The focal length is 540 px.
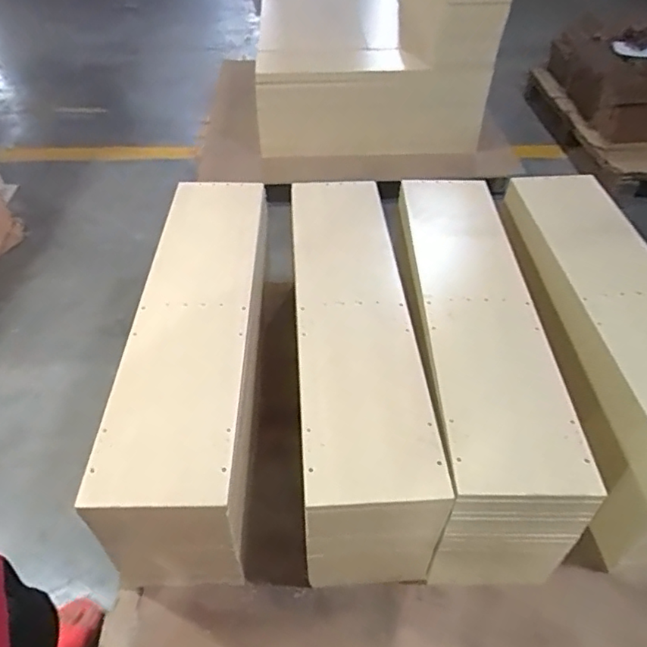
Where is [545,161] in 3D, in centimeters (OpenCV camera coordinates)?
(91.2, -66.4, 219.8)

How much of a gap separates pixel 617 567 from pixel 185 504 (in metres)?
0.751

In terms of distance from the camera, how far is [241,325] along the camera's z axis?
0.939 metres

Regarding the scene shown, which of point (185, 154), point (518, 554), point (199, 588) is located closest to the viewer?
point (518, 554)

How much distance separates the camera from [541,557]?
83.0cm

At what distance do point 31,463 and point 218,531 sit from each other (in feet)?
2.501

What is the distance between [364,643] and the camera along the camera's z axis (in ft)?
2.843

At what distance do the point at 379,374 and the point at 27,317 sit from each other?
1.285 meters

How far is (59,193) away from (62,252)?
37.1 centimetres

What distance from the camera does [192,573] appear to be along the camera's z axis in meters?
0.882

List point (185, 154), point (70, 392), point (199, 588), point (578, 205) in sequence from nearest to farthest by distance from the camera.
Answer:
point (199, 588), point (578, 205), point (70, 392), point (185, 154)

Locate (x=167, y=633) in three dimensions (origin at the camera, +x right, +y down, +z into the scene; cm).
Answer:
(-25.1, 49.8, 86.0)

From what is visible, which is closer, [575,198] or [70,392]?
[575,198]

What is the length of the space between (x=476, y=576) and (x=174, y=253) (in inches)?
32.25

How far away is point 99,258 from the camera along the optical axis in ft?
5.992

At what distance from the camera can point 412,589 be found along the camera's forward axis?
914mm

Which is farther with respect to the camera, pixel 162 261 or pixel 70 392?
pixel 70 392

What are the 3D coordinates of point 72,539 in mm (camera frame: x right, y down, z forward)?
(-533, 457, 1137)

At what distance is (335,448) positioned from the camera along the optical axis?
0.764 meters

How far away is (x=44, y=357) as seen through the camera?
1559mm

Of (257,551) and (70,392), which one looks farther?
(70,392)

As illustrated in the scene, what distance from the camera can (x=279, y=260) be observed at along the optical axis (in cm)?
149.4

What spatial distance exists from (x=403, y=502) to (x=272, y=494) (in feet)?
1.200
